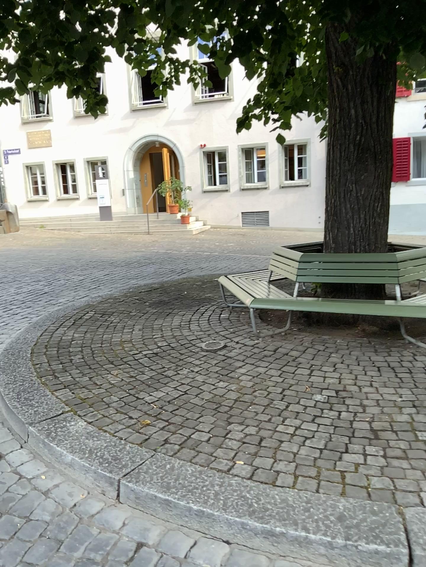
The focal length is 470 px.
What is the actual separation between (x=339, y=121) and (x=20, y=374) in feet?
11.6

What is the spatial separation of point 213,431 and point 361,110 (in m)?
3.24

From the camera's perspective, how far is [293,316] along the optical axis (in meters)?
4.73

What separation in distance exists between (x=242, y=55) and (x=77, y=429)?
364 cm

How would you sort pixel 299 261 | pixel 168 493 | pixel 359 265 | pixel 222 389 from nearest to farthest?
pixel 168 493 → pixel 222 389 → pixel 359 265 → pixel 299 261

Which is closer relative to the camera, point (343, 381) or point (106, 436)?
point (106, 436)

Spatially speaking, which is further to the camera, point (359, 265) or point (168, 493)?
point (359, 265)

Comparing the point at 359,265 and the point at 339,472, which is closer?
the point at 339,472

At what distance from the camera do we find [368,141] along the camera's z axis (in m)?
4.34

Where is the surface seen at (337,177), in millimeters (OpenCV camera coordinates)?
(1174, -997, 4488)

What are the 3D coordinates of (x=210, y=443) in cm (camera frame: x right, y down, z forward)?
(-2, 84, 247)

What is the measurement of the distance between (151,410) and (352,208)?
2761mm

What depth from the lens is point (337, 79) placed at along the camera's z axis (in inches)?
173

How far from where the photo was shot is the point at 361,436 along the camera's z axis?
98.4 inches

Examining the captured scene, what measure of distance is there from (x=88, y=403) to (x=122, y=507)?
990 mm

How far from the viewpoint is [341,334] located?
4.18 metres

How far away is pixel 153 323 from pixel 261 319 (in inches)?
43.9

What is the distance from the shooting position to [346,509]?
6.25 feet

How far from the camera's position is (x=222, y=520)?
1928 mm

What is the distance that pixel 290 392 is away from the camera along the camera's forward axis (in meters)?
3.08

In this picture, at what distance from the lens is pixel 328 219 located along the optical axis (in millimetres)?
4660

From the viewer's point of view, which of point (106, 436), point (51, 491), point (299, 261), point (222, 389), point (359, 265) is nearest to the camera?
point (51, 491)

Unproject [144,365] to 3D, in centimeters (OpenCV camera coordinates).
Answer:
(-54, 65, 368)
